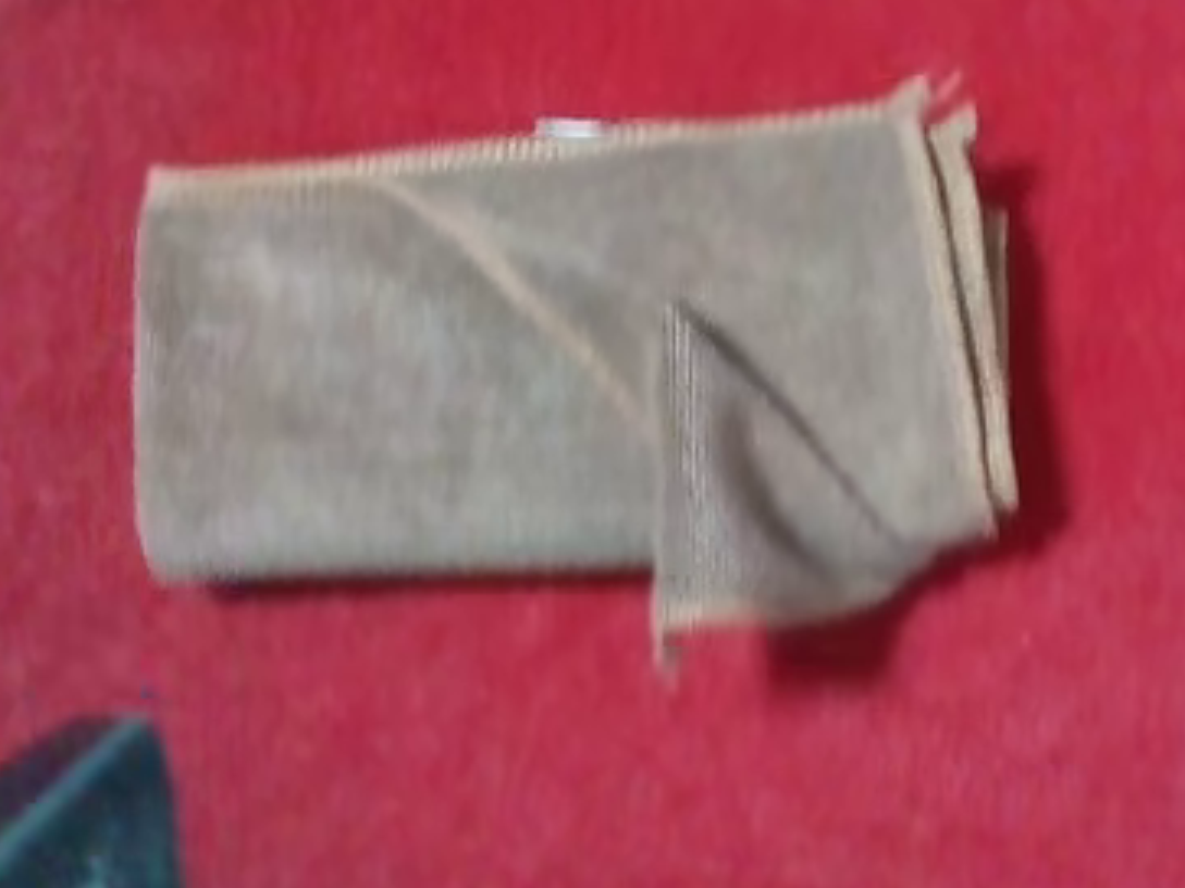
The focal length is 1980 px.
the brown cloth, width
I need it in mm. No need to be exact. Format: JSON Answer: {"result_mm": 92}
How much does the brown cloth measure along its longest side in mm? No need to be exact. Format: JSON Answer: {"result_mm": 176}
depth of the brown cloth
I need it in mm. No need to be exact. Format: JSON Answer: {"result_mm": 396}
